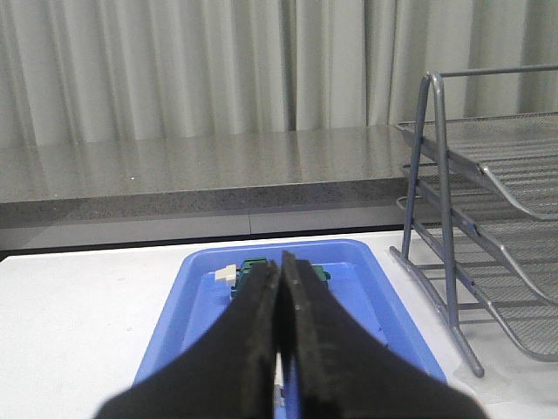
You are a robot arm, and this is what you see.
Out of pixel (112, 360) and the blue tray @ (192, 305), which one is the farther away?
blue tray @ (192, 305)
How far does pixel (261, 378) lie from the point of view of this shot? Use cm. Number only.
7.5
From the camera's point of view, is pixel (68, 74) or pixel (374, 195) farther away?
pixel (68, 74)
Can you tell how far pixel (227, 57) is from the camera? Use cm. Number only.
122.0
